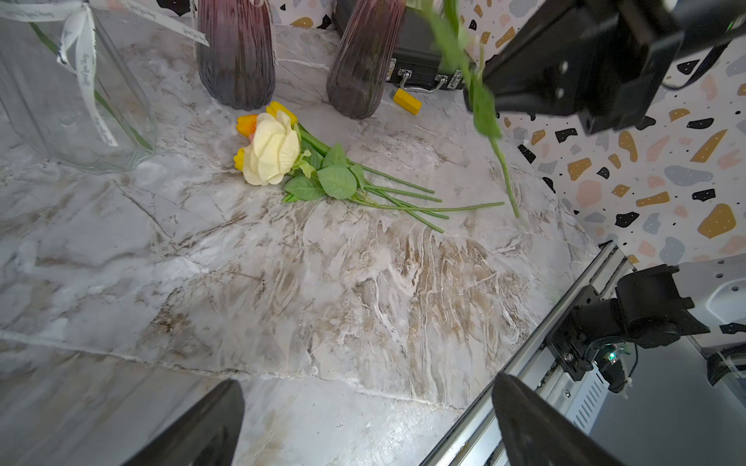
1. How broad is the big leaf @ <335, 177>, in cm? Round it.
That'd be about 4 cm.
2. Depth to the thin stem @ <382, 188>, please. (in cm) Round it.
Maybe 42 cm.
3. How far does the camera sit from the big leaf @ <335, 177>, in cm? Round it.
Roughly 34 cm.
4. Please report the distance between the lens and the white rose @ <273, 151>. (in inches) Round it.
It's roughly 11 in from the lens.
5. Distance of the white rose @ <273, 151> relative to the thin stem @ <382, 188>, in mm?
Around 186 mm.
